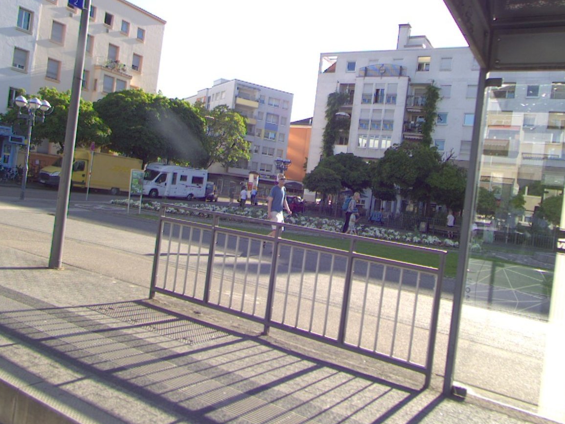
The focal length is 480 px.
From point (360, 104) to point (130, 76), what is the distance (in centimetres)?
2538

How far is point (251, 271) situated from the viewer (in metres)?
8.76

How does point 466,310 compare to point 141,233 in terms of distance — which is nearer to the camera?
point 466,310

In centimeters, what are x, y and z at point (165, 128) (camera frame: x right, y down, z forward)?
(-954, -657, 3926)

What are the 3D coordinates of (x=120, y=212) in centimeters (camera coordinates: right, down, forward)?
(-622, 0, 1848)

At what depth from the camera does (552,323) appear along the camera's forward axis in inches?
312

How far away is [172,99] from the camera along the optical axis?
139ft

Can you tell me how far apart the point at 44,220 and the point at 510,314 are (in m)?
11.6

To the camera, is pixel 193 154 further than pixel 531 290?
Yes

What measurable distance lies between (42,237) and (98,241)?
103 cm

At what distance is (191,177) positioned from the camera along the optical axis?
129 feet

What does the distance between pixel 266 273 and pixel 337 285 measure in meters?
1.30

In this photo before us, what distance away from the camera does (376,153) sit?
5391 cm

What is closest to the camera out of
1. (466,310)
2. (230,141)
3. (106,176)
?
(466,310)

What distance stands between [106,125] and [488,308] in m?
34.8

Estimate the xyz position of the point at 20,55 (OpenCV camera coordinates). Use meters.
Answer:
(-21.92, -12.59, 40.01)

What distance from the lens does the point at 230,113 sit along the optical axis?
246 ft

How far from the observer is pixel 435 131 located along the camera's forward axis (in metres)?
51.4

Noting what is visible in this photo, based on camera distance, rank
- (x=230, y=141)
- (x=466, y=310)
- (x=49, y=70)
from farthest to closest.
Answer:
(x=230, y=141)
(x=49, y=70)
(x=466, y=310)

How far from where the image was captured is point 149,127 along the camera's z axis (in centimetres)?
3841

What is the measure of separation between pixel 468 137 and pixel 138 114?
32783 mm

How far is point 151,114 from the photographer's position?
38.2 metres

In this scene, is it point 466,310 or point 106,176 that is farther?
point 106,176
